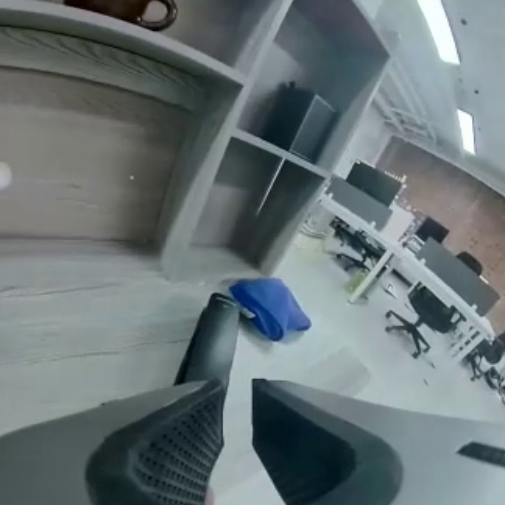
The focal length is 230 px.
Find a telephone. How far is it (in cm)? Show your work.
Pixel: (208, 339)
Edge pixels: (192, 337), (236, 347)
Apparent size = sqrt((236 - 192)**2 + (347 - 337)**2) = 45 px
True size ~ 5.8 cm
Depth = focal length * true size / apparent size = 230 * 5.8 / 45 = 29.6 cm
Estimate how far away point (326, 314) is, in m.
2.055
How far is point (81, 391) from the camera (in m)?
0.212
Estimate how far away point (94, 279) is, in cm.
34.6
